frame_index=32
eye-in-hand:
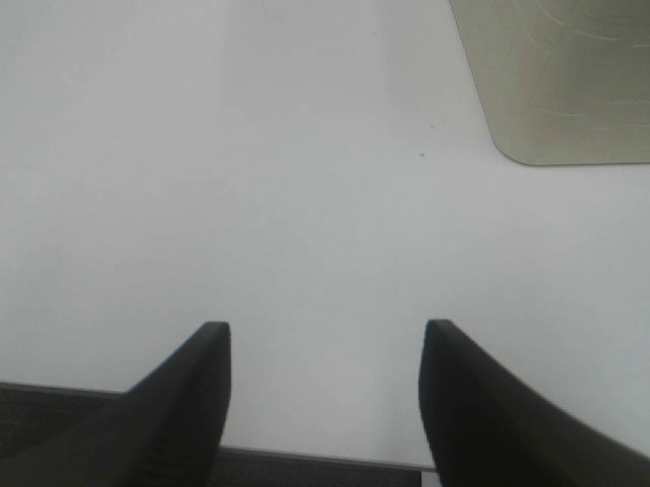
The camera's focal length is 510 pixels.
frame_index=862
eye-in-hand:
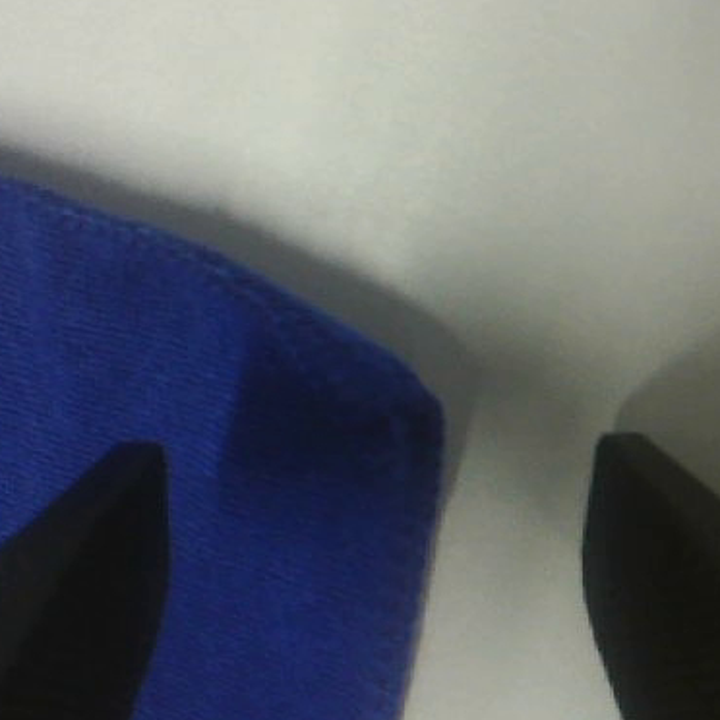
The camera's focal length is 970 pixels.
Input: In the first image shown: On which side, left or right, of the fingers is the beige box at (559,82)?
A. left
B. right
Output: B.
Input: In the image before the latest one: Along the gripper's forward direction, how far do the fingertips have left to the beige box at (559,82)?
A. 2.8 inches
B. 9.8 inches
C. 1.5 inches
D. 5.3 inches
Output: B.
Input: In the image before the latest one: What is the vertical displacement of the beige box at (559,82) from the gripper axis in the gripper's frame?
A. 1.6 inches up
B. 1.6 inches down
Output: A.
